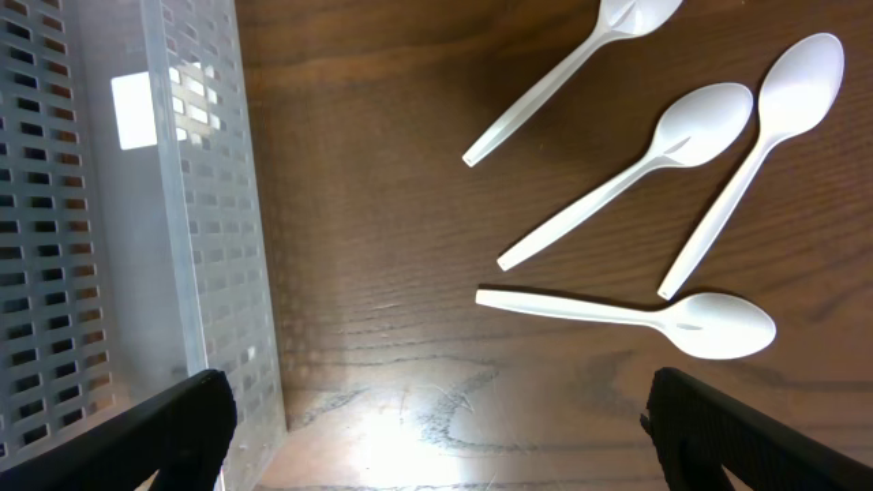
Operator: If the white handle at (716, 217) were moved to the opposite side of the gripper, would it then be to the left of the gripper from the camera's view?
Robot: Yes
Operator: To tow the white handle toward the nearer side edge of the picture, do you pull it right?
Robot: Yes
